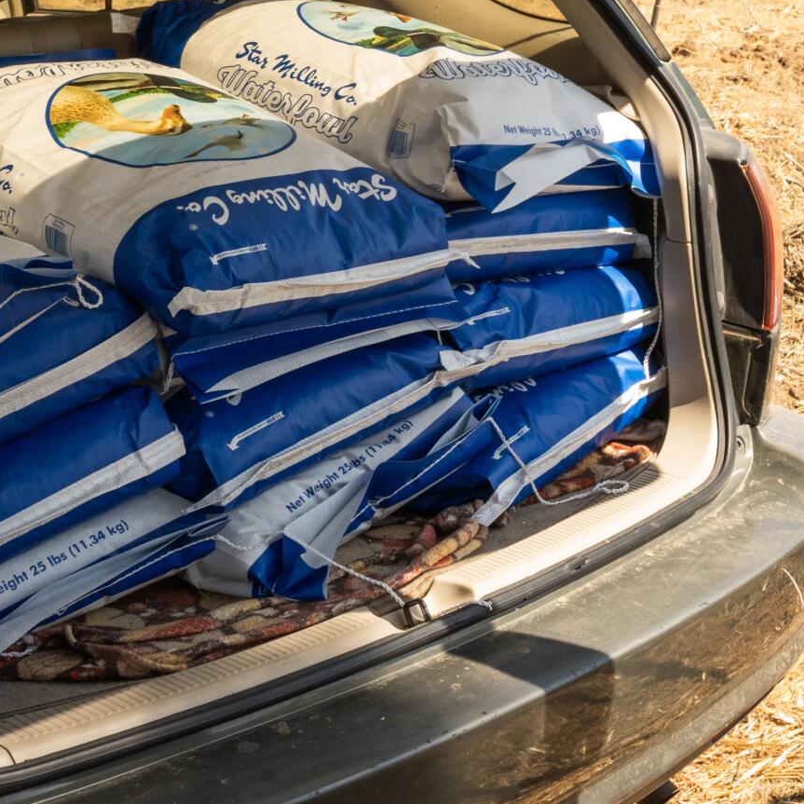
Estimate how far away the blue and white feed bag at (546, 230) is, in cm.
275.4
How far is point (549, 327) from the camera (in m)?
2.697
